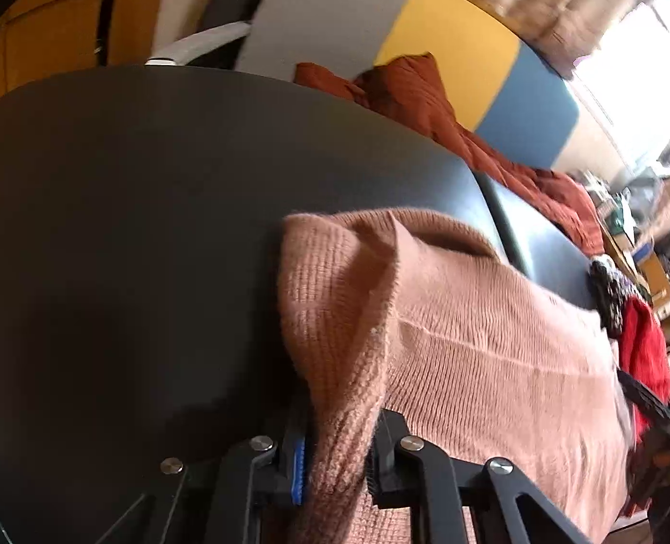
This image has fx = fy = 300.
The distance from the camera to the black table at (126, 237) is 0.14 m.
Between the spot at (584, 297) and the spot at (405, 383), the one more in the foreground is the spot at (405, 383).
The distance of the spot at (277, 375) from the spot at (119, 379) is about 0.08 m.
Of the spot at (567, 250) and the spot at (119, 379), the camera is farther from the spot at (567, 250).
Along the camera's viewing axis, the spot at (536, 190) is 0.72 m out.
